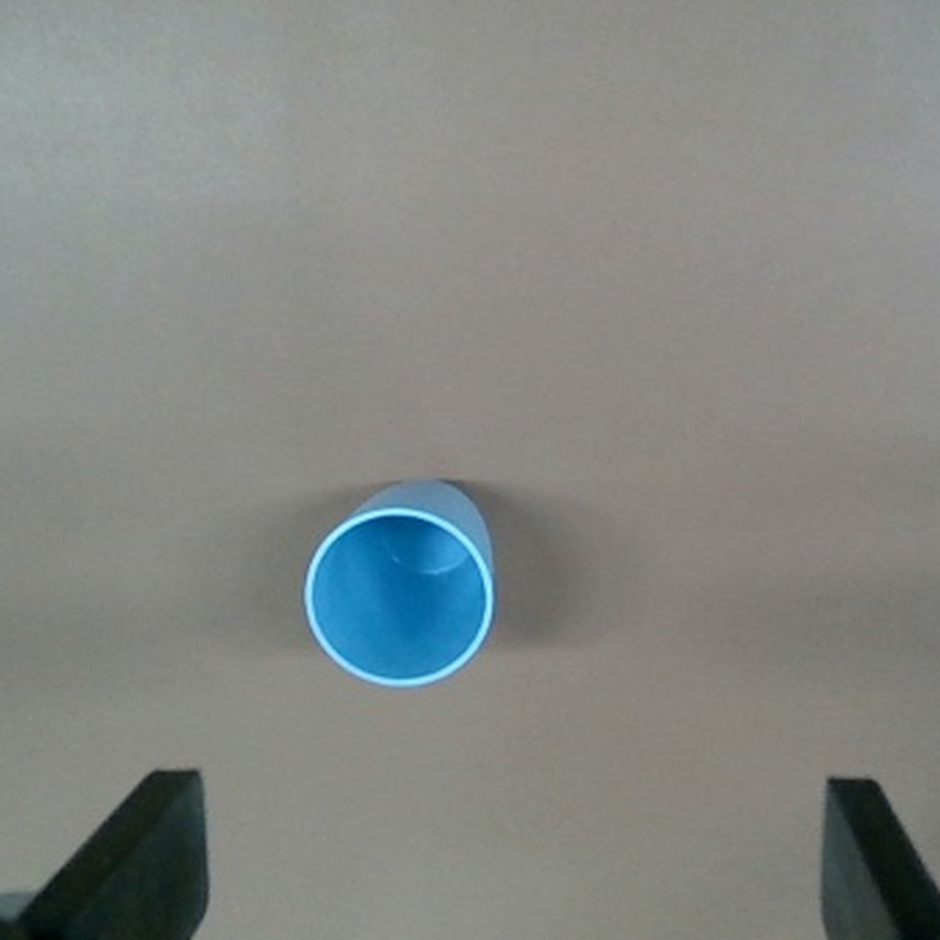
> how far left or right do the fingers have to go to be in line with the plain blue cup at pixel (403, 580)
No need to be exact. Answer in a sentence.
In the left-right direction, the plain blue cup at pixel (403, 580) is displaced from the claw by 3 in left.
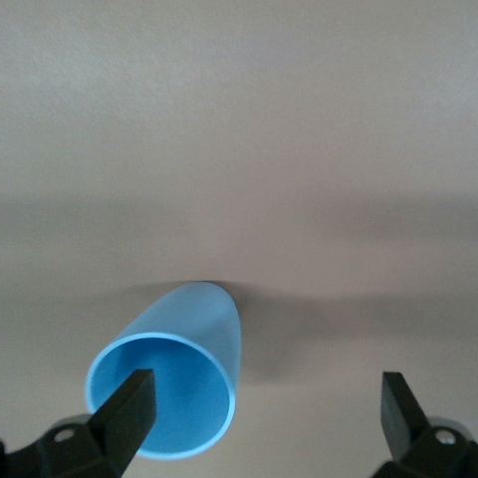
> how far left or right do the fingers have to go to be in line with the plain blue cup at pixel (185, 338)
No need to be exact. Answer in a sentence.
In the left-right direction, the plain blue cup at pixel (185, 338) is displaced from the claw by 2 in left.
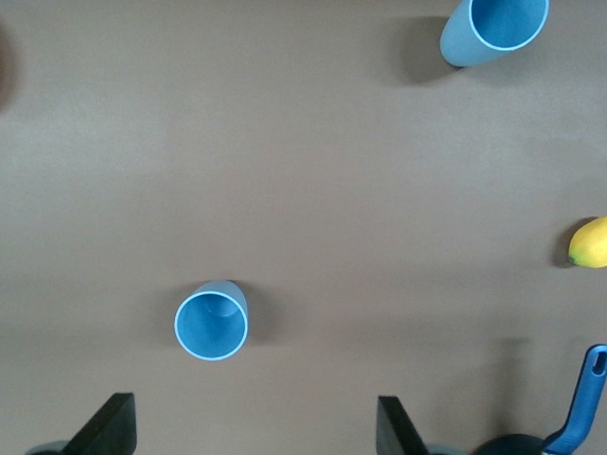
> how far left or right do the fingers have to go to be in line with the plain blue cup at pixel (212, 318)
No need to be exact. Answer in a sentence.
In the left-right direction, the plain blue cup at pixel (212, 318) is displaced from the claw by 3 in left.
